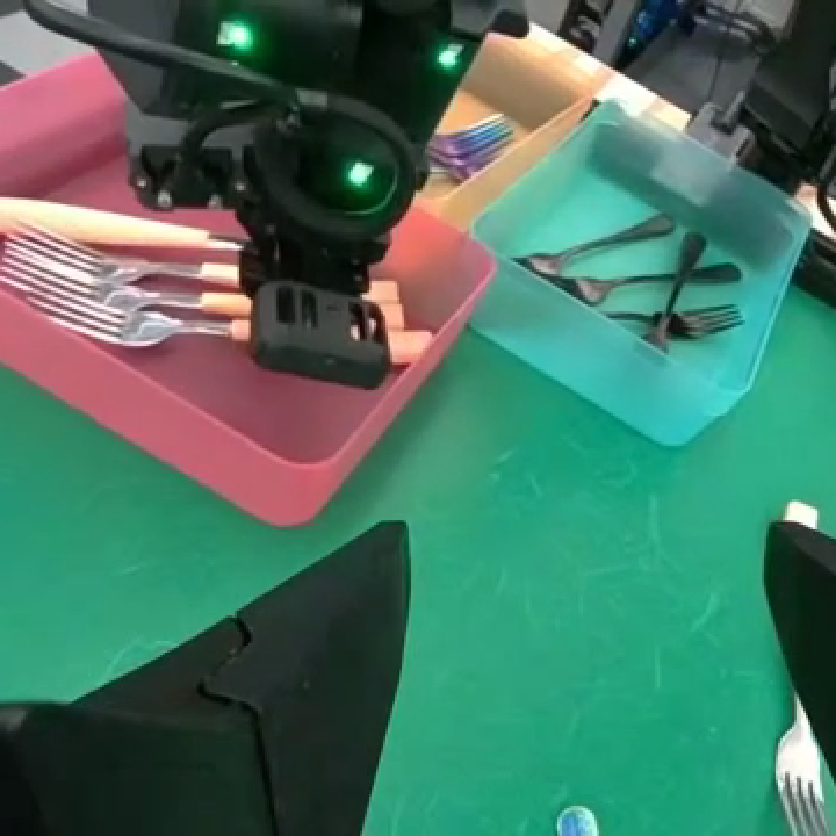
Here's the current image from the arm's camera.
**how much further does the gripper need to advance to be level with the tan-handled forks at (119, 279)
A rough figure will do. Say it as you would aloud.**
Three hundred four millimetres.

**In which direction and by how much should the end effector translate sideways to align with the tan-handled forks at (119, 279)? A rough figure will do. Say it as you would aloud.**
Left: two hundred twenty-five millimetres.

